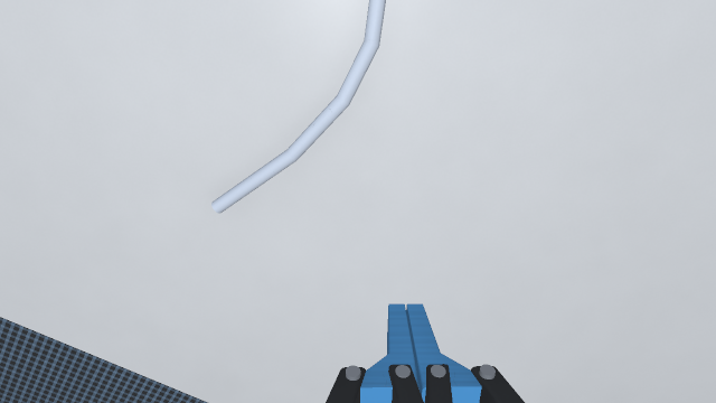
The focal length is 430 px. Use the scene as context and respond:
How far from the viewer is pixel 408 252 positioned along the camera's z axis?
0.206 m

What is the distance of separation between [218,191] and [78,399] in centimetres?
177.9

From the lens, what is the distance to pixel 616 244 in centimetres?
20.4

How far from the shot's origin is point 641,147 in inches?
7.21

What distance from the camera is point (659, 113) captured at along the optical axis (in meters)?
0.177

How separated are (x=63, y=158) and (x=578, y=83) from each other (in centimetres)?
21.9

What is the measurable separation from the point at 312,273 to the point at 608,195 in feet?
0.464

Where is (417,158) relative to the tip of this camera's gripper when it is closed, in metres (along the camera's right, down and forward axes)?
(0.008, -0.067, 0.018)

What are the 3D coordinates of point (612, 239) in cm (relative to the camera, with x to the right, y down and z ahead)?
(12.0, 1.8, 20.3)

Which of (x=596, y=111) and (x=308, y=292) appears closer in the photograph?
(x=596, y=111)

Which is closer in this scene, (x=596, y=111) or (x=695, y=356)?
(x=596, y=111)

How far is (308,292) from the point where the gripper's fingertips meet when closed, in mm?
65

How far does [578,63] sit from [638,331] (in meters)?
0.149

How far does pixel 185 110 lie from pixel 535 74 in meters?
0.143

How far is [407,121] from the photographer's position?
0.179 m

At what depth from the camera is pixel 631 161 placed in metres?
0.186

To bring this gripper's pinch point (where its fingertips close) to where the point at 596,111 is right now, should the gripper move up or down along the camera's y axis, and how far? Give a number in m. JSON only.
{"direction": "up", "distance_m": 0.085}

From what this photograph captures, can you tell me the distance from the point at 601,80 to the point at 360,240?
12.1 centimetres

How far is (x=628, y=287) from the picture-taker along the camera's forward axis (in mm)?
214

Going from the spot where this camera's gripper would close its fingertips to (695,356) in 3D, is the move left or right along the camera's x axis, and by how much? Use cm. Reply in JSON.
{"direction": "right", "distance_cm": 16.6}

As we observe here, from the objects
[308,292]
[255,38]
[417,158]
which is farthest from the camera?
[308,292]

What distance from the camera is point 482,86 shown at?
17.3 centimetres

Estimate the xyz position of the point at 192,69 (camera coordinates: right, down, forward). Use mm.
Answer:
(-66, -52, 171)

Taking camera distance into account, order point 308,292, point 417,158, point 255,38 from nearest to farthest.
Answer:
point 255,38
point 417,158
point 308,292

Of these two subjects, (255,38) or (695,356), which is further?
(695,356)

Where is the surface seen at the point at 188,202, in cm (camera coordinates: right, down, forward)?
(-7.7, 0.0, 19.6)

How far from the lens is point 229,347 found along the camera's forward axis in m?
0.233
